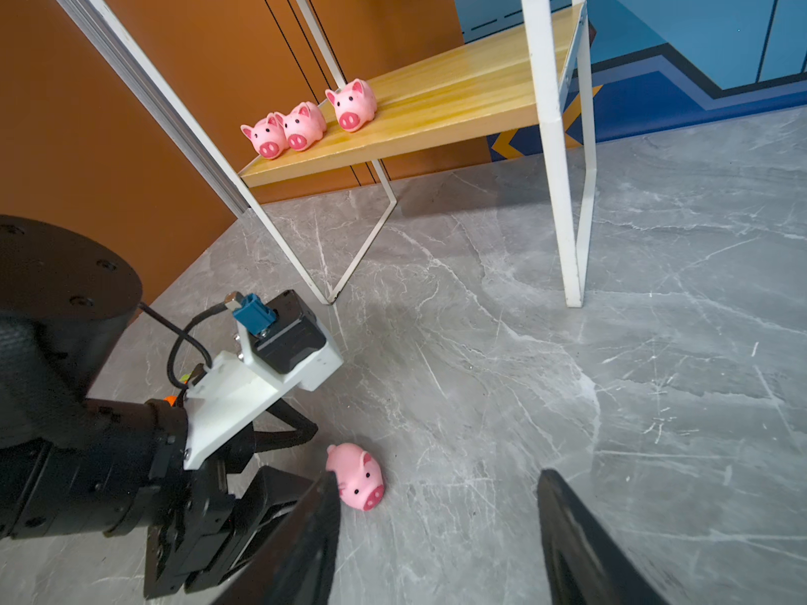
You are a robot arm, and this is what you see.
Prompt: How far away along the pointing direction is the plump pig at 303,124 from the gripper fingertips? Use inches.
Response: 9.9 inches.

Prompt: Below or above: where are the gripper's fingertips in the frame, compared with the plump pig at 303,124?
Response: Below.

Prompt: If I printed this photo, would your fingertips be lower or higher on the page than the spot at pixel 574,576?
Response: Higher.

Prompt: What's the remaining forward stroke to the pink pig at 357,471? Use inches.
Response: 3.8 inches.

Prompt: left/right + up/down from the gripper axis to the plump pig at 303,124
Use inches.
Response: Left by 4.2 inches; up by 3.0 inches.

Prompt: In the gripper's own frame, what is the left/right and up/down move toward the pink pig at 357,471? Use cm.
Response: Left by 5.3 centimetres; down by 12.1 centimetres.

